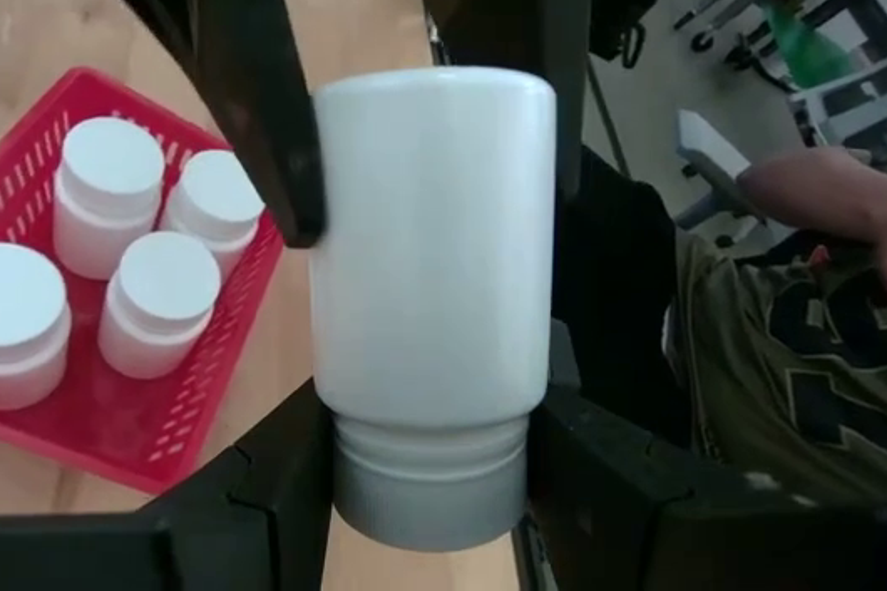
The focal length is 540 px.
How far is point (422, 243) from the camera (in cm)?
7.6
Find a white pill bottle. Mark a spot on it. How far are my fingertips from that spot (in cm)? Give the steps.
Where the fingertips would meet: at (417, 389), depth ≈ 11.0 cm
White pill bottle: at (432, 256), depth ≈ 7.6 cm
Ahead = object depth − fingertip depth = 7.6 − 11.0 = -3.4 cm
Right of the fingertips ≈ -0.1 cm
Down from the fingertips ≈ -2.4 cm
Straight-line distance = √(ahead² + right² + down²) = √((-3.4)² + (-0.1)² + (-2.4)²) = 4.2 cm
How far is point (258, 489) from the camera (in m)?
0.063
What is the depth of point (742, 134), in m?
3.158
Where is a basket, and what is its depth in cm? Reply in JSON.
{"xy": [119, 426], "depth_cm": 22.5}
